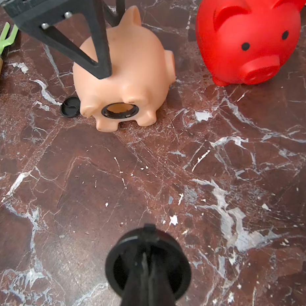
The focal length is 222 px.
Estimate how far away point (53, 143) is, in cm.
32.6
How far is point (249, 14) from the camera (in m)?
0.205
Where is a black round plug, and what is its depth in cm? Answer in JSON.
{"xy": [117, 269], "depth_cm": 9.5}
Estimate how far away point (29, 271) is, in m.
0.263
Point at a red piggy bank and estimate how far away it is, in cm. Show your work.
Pixel: (250, 29)
Edges: (197, 14), (297, 42)
Size in pixels = √((297 - 197)² + (42 - 14)²) = 104 px
Real size ≈ 10.5 cm
Depth = focal length × real size / size in pixels = 222 × 10.5 / 104 = 22.4 cm
